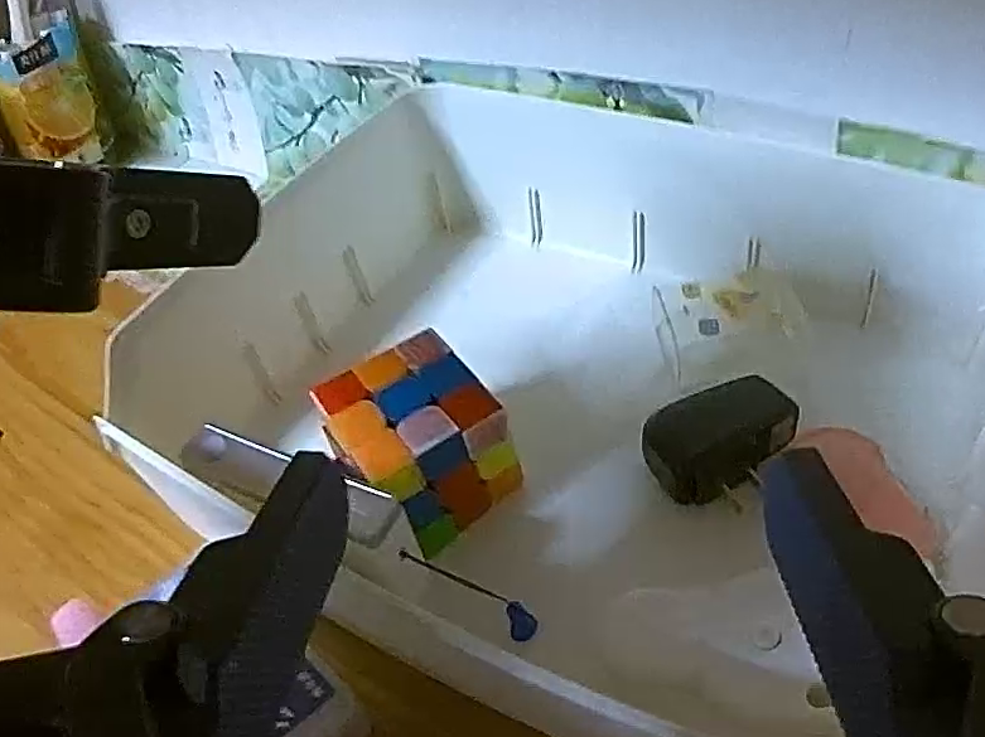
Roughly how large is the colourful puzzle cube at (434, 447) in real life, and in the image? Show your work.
True size ≈ 7.4 cm
Edges: (362, 363), (489, 510)
Size in the image = sqrt((489 - 362)^2 + (510 - 363)^2) = 194 px
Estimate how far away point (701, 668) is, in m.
0.235
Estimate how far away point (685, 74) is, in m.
0.330
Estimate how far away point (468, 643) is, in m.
0.170
